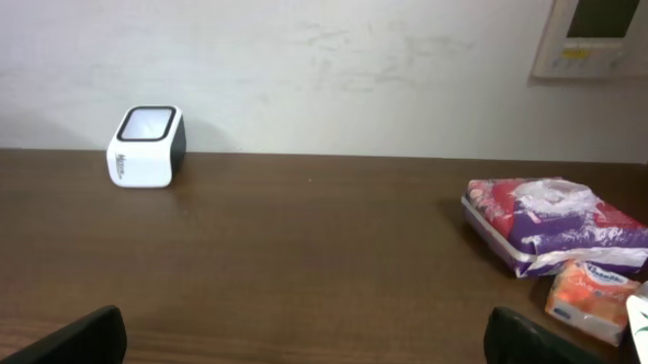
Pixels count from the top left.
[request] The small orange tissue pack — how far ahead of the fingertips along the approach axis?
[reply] approximately 17.6 centimeters
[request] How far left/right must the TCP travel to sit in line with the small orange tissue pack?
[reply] 25.4 centimeters right
